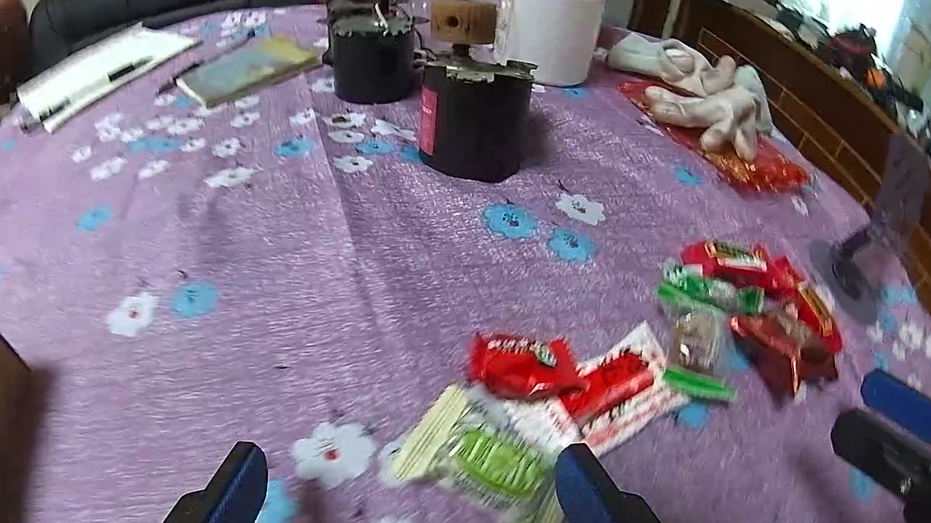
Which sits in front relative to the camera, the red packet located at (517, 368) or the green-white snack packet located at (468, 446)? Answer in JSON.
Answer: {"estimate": "green-white snack packet"}
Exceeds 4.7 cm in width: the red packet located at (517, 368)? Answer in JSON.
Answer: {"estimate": false}
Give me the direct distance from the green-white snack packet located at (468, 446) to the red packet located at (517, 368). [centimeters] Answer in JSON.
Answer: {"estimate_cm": 3.5}
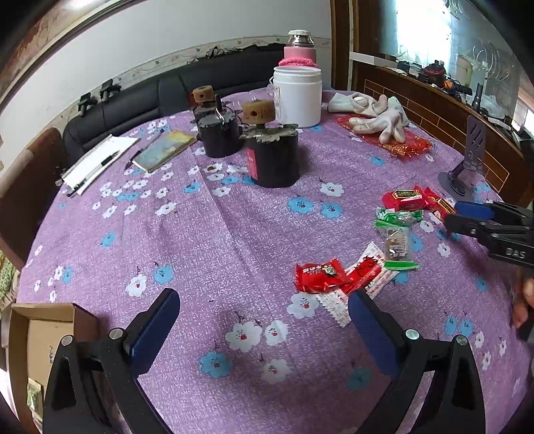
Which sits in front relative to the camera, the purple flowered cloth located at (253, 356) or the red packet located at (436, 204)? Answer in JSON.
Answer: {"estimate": "purple flowered cloth"}
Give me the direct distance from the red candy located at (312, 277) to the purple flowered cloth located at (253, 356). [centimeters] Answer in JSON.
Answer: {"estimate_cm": 7.1}
